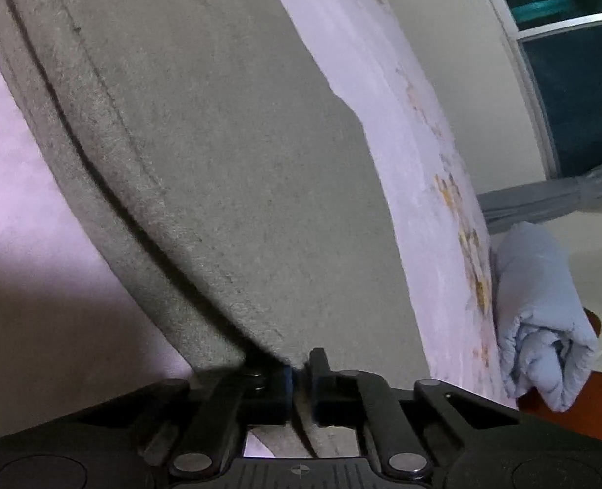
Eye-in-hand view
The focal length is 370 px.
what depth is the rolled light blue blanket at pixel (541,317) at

Roughly 860 mm.

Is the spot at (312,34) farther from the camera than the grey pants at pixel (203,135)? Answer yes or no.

Yes

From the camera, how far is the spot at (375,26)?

Looks like 621 mm.

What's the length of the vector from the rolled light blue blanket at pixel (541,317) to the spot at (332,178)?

My estimate is 924 mm.

